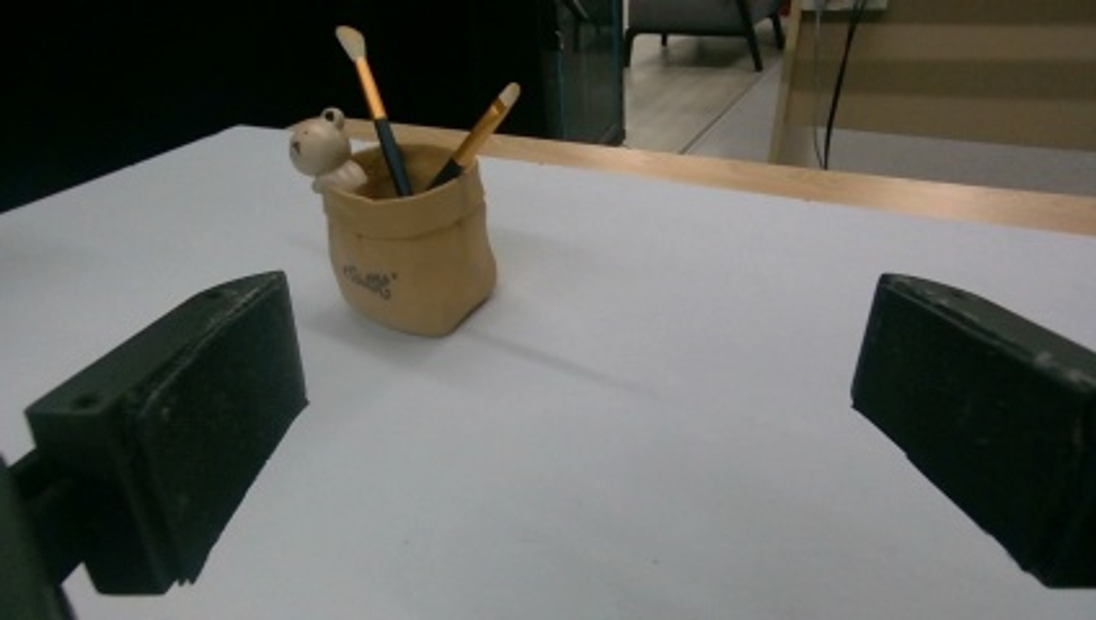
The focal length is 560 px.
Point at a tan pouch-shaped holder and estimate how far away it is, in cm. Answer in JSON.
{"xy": [412, 259], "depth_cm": 25.5}
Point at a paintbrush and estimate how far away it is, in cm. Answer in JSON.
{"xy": [389, 148], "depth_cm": 28.3}
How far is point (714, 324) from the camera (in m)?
0.27
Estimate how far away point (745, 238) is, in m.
0.33
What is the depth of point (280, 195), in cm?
45.6
